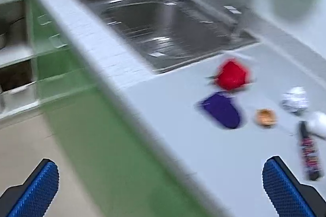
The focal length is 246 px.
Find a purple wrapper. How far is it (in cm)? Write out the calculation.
Pixel: (221, 109)
Endpoints: (208, 96), (241, 124)
Size in pixels = √((241 - 208)² + (124 - 96)²) = 43 px
Actual size ≈ 7.7 cm
Distance = focal length × actual size / size in pixels = 246 × 7.7 / 43 = 44.1 cm
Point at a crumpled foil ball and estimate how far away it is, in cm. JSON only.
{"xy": [294, 100], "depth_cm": 43.4}
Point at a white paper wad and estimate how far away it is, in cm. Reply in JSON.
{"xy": [323, 124], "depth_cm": 39.9}
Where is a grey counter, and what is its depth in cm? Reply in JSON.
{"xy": [199, 153], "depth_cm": 34.6}
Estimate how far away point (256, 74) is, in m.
0.541
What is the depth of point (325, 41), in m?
0.574
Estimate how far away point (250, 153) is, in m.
0.359
